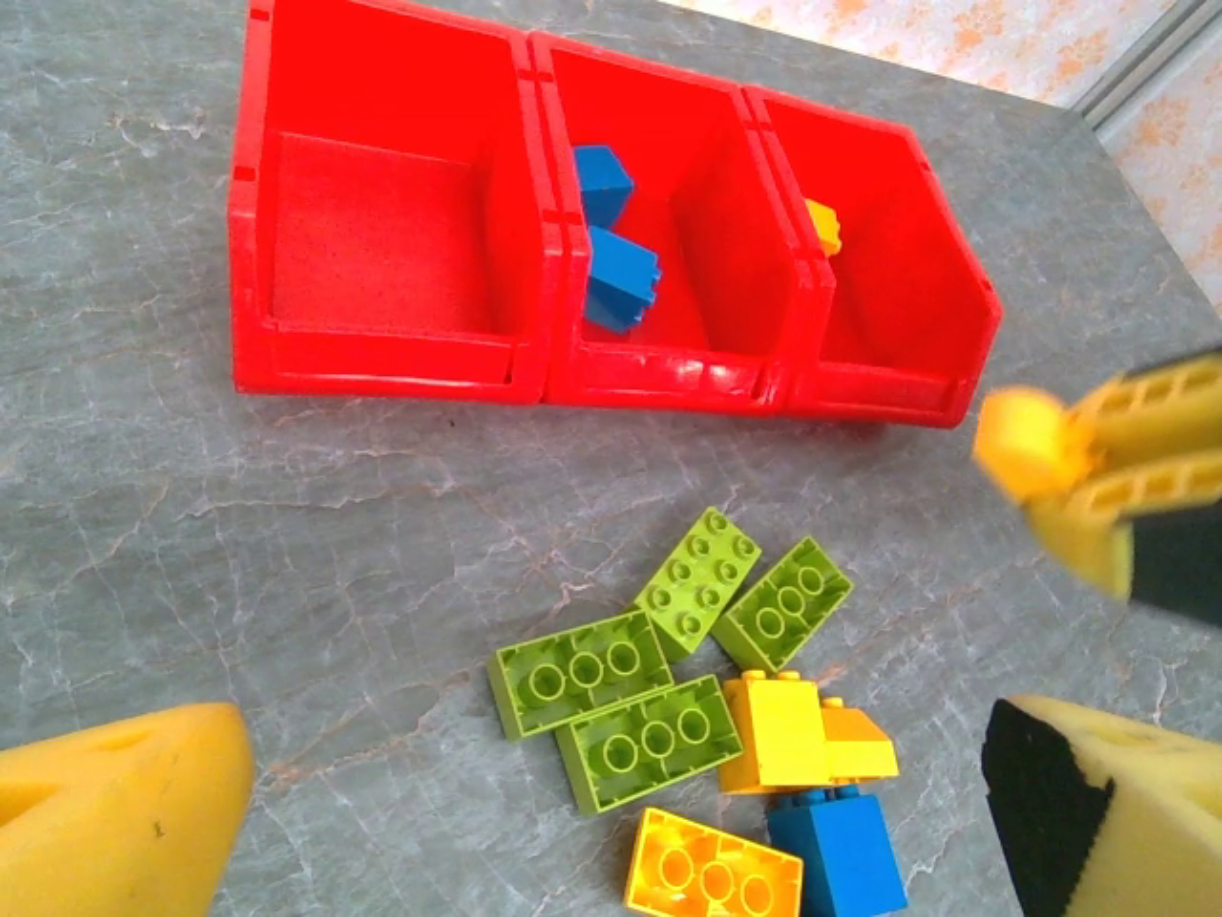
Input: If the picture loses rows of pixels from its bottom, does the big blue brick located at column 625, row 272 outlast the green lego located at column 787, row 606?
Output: yes
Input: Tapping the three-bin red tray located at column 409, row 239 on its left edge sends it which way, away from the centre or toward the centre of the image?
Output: toward the centre
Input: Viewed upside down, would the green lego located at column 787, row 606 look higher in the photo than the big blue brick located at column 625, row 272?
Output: yes
